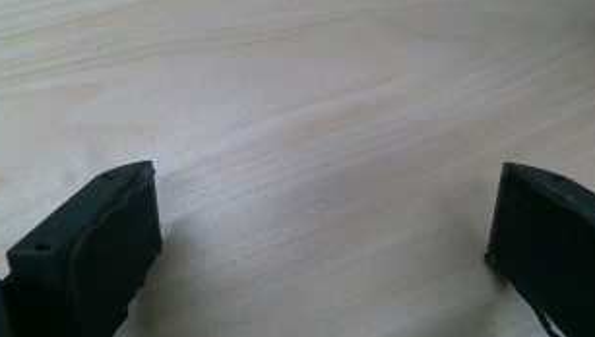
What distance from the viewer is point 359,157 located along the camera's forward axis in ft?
0.380

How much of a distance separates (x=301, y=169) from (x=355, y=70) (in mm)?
38

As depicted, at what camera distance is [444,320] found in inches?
3.80

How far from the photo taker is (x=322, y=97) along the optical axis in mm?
125

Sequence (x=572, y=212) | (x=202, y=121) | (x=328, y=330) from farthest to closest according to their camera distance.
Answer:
(x=202, y=121), (x=328, y=330), (x=572, y=212)

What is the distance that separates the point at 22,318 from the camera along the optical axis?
0.060 m

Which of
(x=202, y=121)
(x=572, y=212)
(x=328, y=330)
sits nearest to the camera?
(x=572, y=212)

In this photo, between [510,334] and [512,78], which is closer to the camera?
[510,334]

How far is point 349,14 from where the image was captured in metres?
0.141

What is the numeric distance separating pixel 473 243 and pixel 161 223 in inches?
3.09

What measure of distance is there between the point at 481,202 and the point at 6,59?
0.148 m

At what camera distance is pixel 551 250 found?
76mm

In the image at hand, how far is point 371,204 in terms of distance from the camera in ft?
0.359

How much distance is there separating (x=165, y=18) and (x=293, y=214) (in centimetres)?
8.2

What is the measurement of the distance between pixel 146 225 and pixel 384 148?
0.219 ft

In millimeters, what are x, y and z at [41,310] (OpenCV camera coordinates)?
(-37, 21, 60)

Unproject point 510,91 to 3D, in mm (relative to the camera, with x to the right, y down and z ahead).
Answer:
(64, -23, 127)

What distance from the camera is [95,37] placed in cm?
13.5

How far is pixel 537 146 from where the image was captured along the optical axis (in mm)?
119

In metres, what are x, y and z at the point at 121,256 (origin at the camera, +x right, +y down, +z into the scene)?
(-0.031, 0.015, 0.072)

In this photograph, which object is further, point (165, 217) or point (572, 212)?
point (165, 217)

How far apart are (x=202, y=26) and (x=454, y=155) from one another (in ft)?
0.292
